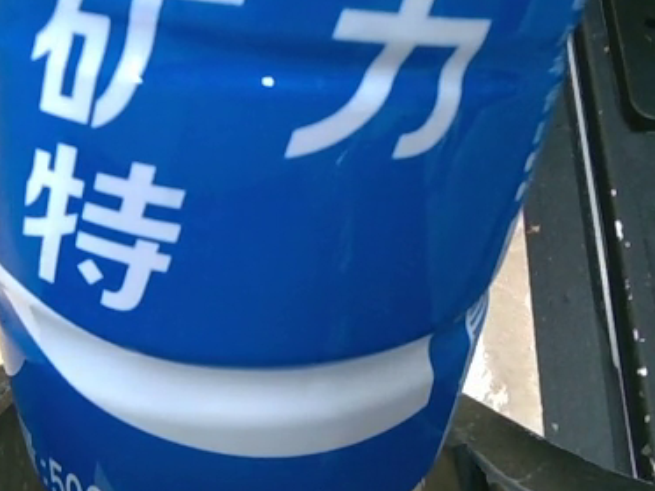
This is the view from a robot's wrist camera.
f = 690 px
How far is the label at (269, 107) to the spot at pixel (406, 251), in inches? 0.6
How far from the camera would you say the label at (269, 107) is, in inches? 1.8
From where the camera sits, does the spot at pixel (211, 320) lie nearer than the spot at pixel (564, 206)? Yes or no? Yes.
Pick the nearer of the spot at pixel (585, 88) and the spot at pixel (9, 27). spot at pixel (9, 27)
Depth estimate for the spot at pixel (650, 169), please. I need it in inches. 11.4
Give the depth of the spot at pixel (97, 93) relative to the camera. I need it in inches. 1.8
